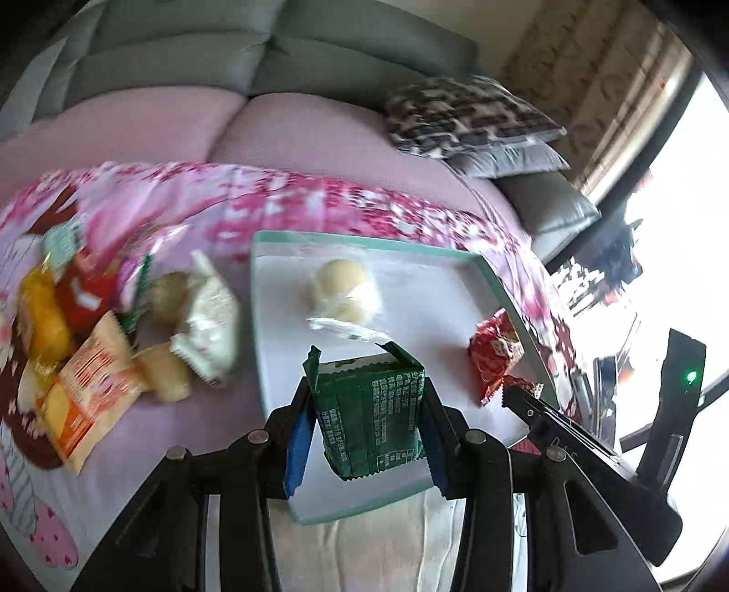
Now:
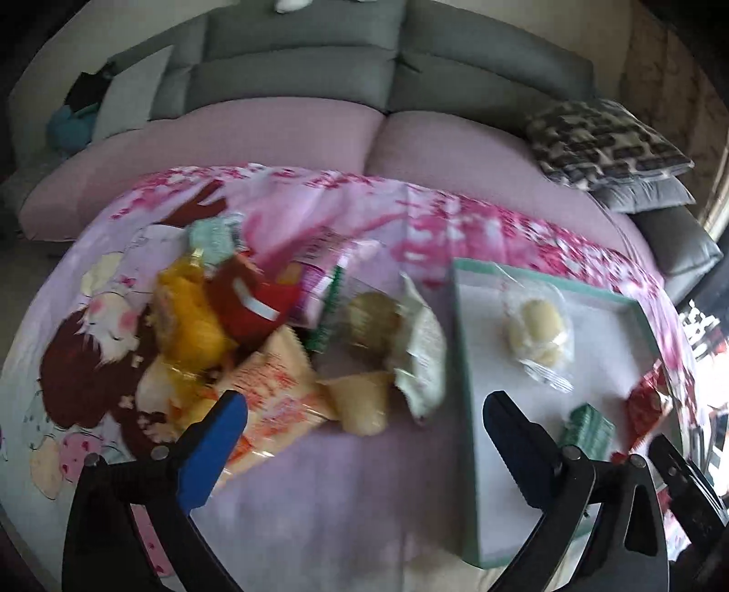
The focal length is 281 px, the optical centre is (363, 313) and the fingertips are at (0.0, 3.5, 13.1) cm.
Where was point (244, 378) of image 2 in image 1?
[78, 362]
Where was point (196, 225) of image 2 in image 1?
[50, 232]
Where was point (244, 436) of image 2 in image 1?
[83, 413]
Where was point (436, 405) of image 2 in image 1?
[228, 366]
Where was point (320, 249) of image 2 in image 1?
[138, 239]
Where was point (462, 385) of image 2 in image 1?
[253, 345]
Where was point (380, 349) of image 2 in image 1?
[174, 320]
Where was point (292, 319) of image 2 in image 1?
[114, 307]
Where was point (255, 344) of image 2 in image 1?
[88, 332]
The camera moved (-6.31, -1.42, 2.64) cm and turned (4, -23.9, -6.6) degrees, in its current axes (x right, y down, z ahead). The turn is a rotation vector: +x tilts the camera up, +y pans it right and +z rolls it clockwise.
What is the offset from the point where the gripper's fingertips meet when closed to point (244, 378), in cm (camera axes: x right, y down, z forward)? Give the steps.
Same point in image 1: (78, 362)
Lens distortion: too large to triangulate
Depth by eye ≈ 14.6 cm
Right of the camera ≈ -6.8 cm
Down from the camera ≈ 3.7 cm
From the fingertips = (right, down, depth) − fingertips = (-6.8, 3.7, 14.6) − (0.0, 3.5, 13.1) = (-6.8, 0.2, 1.5) cm
Between the fingers? no
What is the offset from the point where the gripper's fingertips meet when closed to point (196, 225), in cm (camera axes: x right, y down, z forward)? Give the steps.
Same point in image 1: (50, 232)
Lens distortion: too large to triangulate
Depth by eye ≈ 21.9 cm
Right of the camera ≈ -15.6 cm
Down from the camera ≈ -8.2 cm
From the fingertips = (right, down, depth) − fingertips = (-15.6, -8.2, 21.9) − (0.0, 3.5, 13.1) = (-15.6, -11.7, 8.8) cm
Between the fingers? no
